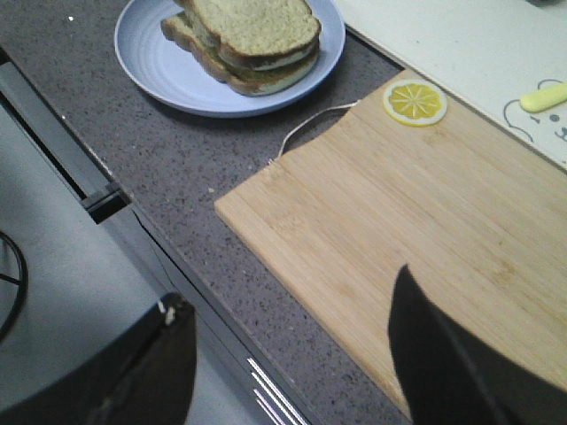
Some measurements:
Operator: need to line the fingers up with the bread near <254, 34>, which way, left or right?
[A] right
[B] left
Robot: B
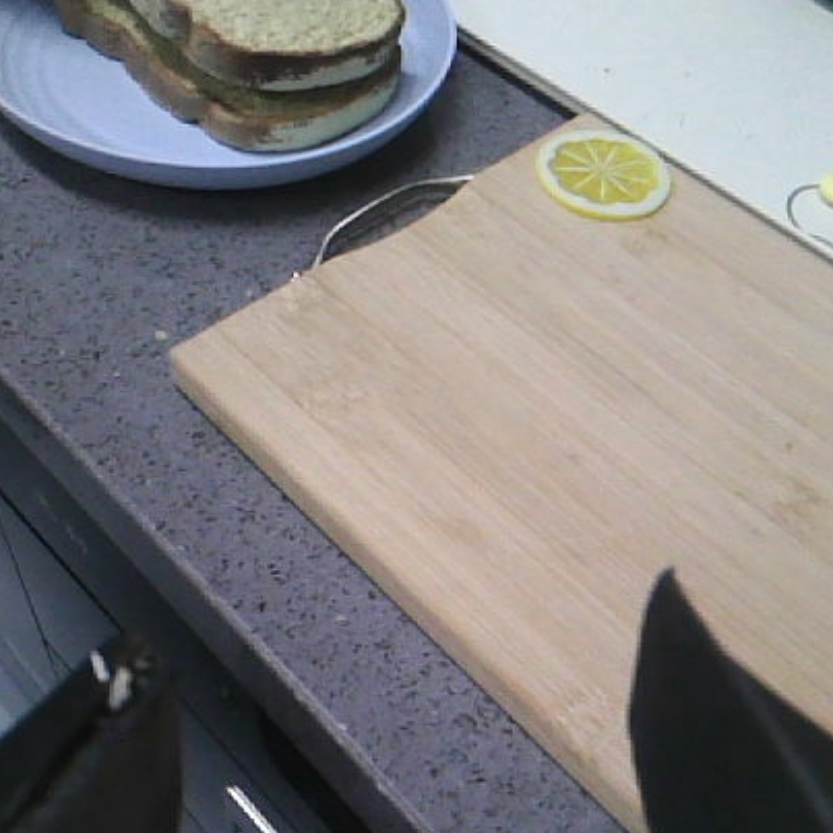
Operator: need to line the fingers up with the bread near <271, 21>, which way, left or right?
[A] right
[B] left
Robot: B
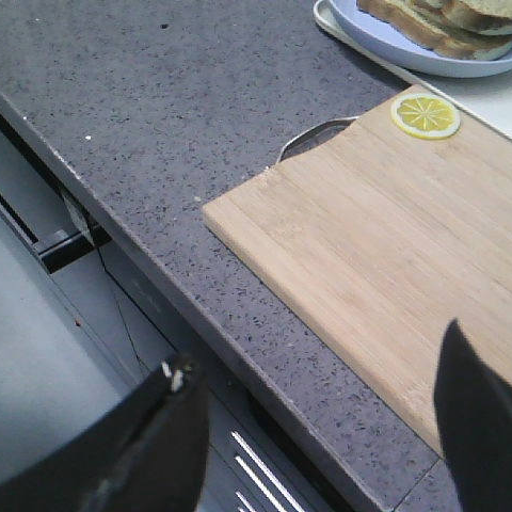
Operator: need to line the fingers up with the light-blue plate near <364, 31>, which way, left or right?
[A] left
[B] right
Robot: B
